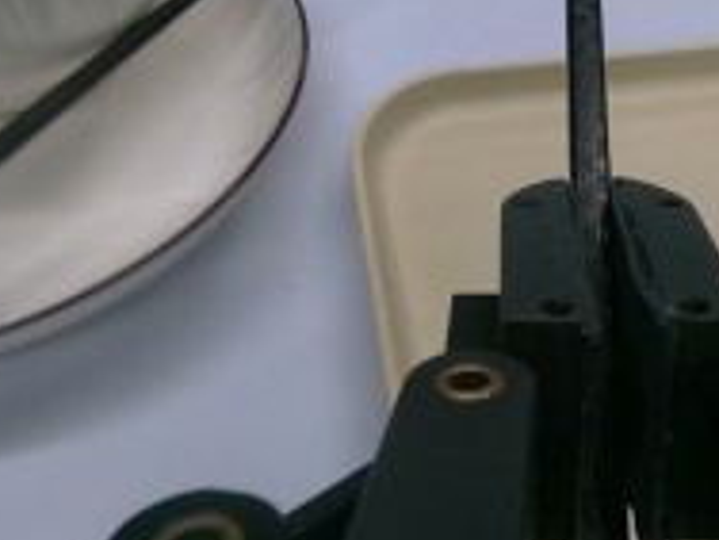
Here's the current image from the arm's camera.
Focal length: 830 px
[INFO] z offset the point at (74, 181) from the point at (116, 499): 5 cm.
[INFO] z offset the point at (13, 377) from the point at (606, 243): 11 cm.
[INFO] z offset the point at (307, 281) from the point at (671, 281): 14 cm.
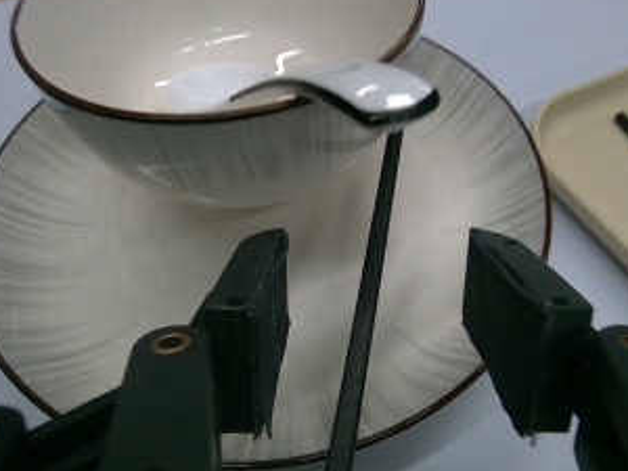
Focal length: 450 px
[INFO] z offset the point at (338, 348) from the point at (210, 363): 7 cm.
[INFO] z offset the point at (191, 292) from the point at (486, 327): 6 cm.
